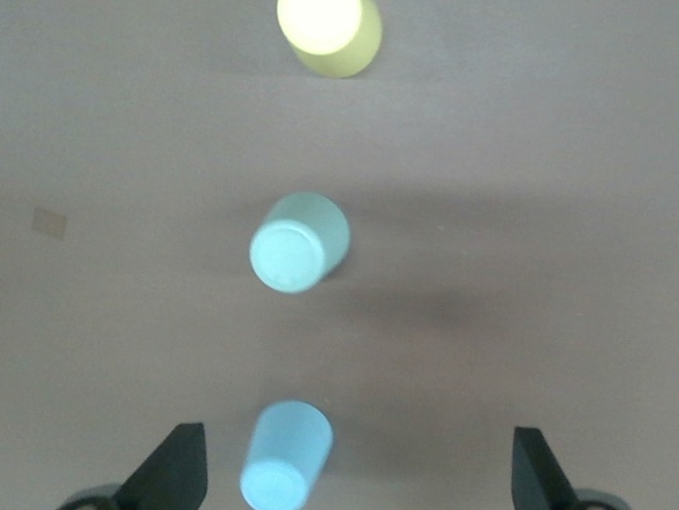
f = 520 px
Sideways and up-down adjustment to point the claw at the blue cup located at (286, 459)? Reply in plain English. Approximately 8.2 cm left and 14.8 cm down.
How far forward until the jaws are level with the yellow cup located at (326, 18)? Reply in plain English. I'd say 20.5 cm.
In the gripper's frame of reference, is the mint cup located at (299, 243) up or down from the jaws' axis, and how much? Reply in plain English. Moving 3.8 cm up aligns it.
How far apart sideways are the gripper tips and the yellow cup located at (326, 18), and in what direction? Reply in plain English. About 3.6 cm left, I think.
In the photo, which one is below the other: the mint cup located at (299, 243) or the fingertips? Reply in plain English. The fingertips appear below the mint cup located at (299, 243) in the photo.
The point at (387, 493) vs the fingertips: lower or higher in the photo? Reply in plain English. In the photo, the point at (387, 493) appears lower than the fingertips.
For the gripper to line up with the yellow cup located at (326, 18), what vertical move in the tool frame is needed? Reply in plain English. Go 19.0 cm up.
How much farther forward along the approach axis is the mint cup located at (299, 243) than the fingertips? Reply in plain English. It's 22.4 cm.
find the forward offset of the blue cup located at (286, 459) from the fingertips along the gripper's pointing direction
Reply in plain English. Around 26.0 cm forward.
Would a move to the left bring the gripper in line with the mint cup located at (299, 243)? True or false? true
